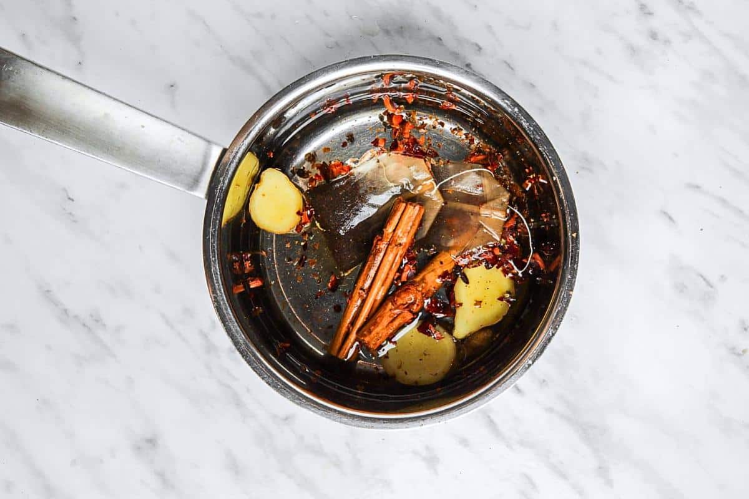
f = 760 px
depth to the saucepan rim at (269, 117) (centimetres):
32
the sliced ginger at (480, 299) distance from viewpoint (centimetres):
35
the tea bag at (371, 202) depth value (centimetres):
36
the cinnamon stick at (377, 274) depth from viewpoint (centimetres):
36
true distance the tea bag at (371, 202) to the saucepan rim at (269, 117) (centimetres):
7
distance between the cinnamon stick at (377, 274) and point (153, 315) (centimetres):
12
